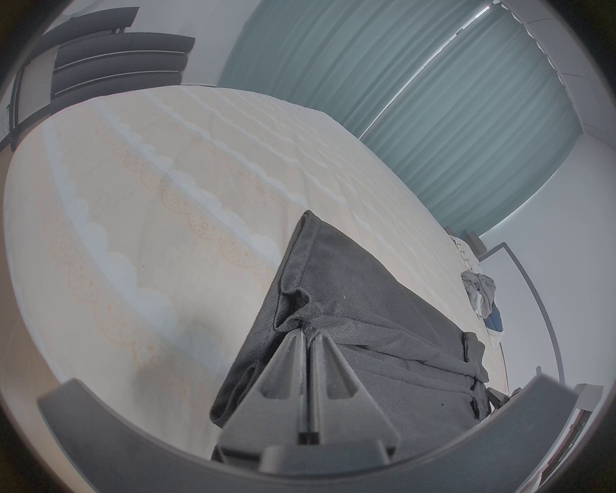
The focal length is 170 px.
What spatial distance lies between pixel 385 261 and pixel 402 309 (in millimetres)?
79

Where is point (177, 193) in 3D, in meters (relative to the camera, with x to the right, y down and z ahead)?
(-0.095, -0.039, 0.101)

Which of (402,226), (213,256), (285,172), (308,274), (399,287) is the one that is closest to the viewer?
(213,256)

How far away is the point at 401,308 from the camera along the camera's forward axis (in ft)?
0.534

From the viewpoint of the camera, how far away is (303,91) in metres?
1.177

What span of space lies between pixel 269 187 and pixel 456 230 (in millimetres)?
2144

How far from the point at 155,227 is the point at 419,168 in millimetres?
1784

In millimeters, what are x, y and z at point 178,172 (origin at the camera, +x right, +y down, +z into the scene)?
(-106, -61, 110)

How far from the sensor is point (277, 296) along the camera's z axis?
0.104 metres

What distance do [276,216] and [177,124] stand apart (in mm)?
170

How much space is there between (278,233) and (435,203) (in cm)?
187.7

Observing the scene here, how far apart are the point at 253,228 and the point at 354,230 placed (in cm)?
14.1

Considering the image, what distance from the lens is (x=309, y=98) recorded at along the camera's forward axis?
120.4cm

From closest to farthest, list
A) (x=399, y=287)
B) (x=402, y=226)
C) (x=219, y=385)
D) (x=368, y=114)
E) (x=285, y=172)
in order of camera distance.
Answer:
(x=219, y=385) < (x=399, y=287) < (x=285, y=172) < (x=402, y=226) < (x=368, y=114)

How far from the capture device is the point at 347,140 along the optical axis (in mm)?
710

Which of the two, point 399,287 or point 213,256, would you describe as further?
point 399,287

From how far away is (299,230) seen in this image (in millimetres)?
148

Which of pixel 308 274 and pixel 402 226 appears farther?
pixel 402 226

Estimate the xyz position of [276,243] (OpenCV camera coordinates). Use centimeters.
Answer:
(-2.4, -0.2, 12.9)

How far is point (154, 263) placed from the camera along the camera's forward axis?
72 mm

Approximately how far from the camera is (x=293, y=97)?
1.230 metres

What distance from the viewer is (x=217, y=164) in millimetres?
140

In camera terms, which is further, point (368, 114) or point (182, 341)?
point (368, 114)
